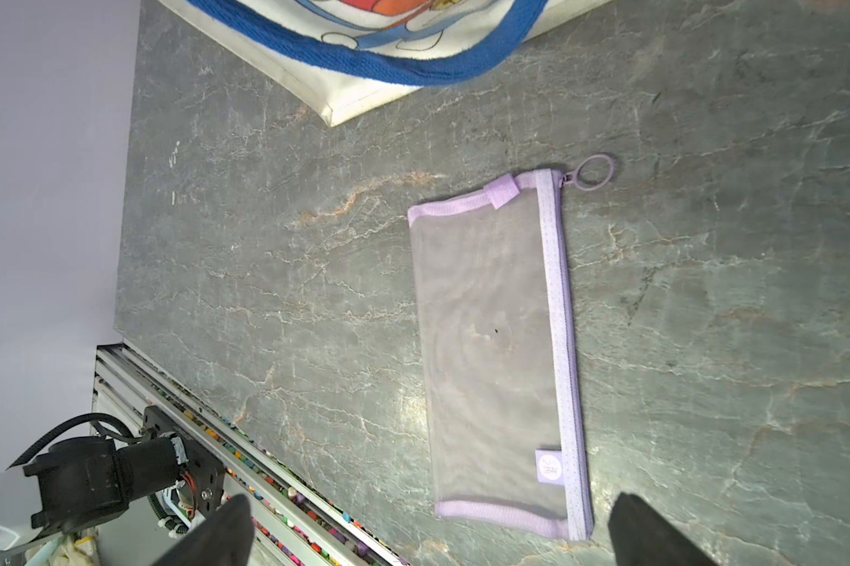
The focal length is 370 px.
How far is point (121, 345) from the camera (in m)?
0.640
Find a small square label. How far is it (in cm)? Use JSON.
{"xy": [550, 458], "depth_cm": 24.4}
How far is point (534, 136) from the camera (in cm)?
24.7
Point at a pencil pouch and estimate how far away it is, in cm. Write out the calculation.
Location: (506, 433)
Edge pixels: (491, 522), (511, 175)
Size in the image = sqrt((511 - 491)**2 + (522 - 175)**2) = 348 px
Physical size ~ 23.0 cm
Depth = focal length * physical size / size in the image = 370 * 23.0 / 348 = 24.5 cm
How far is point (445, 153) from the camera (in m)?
0.283
